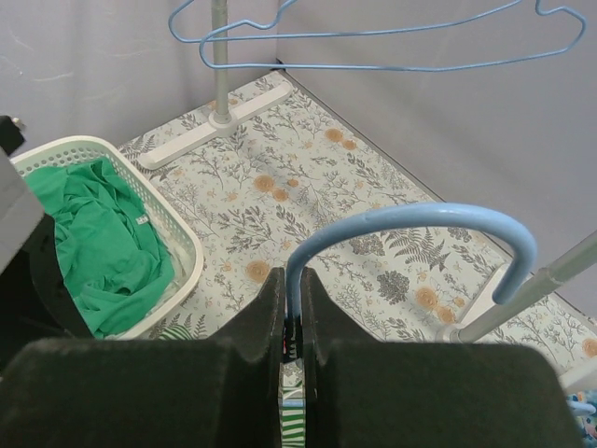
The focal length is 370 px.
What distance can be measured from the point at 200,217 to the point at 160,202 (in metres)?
0.10

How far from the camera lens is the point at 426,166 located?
742 mm

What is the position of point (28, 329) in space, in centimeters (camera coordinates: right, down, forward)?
(-12.8, 4.8, 17.2)

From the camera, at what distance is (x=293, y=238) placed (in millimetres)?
648

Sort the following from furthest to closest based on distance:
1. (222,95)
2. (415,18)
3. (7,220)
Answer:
(222,95) > (415,18) > (7,220)

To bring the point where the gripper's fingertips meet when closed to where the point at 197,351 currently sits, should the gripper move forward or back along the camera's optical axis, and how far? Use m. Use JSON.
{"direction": "back", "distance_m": 0.115}

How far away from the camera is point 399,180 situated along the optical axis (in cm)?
74.7

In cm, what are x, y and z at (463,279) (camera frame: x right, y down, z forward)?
(29.1, 9.1, 64.7)

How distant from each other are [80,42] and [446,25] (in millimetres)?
571

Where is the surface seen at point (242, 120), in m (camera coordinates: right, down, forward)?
(-0.118, -0.226, 0.772)

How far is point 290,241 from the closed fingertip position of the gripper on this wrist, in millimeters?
495

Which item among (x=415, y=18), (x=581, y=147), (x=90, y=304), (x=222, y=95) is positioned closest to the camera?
(x=90, y=304)

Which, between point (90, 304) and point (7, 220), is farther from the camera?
point (90, 304)

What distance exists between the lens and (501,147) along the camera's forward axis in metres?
0.61

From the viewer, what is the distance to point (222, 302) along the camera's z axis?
22.64 inches

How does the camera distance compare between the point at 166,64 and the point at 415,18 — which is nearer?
the point at 415,18

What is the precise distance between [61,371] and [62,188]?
656 millimetres

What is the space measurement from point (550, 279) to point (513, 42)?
346 millimetres

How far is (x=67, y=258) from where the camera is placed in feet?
1.64

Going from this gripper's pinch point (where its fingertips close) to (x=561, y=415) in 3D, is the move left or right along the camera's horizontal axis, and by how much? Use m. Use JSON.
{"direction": "right", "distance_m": 0.023}

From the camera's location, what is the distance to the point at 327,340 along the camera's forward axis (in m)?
0.08

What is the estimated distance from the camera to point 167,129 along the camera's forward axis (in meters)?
0.74

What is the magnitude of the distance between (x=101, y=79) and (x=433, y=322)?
70.4 cm

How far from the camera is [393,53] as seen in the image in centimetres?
65.9

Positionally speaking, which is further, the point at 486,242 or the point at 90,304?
the point at 486,242

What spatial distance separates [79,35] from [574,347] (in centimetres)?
94.4

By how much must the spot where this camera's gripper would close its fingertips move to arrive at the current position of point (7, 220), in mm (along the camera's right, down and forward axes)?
(-107, -22, -14)
